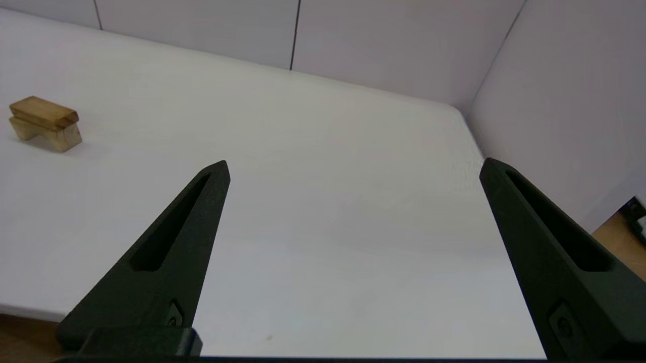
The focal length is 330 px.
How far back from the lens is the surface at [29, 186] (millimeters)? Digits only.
313
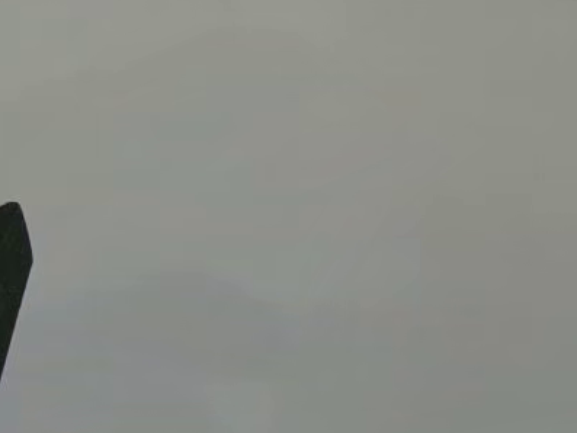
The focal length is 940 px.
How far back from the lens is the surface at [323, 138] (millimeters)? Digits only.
479
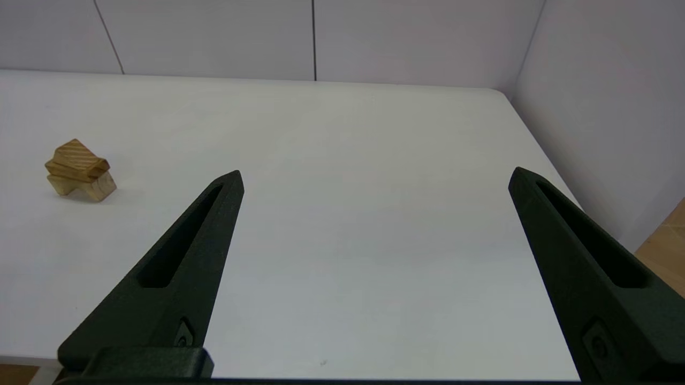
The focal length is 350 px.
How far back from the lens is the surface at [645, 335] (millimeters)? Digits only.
64
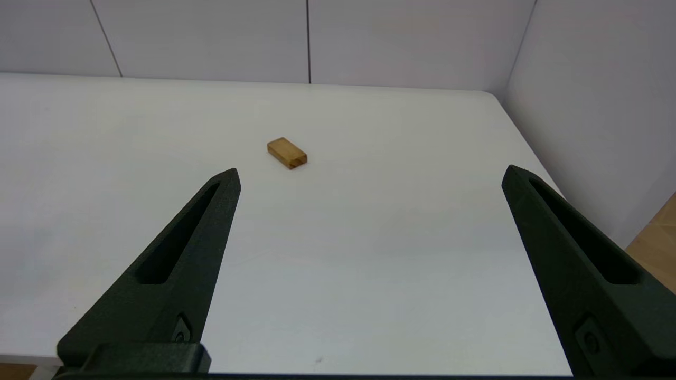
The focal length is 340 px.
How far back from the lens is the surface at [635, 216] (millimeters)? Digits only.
348
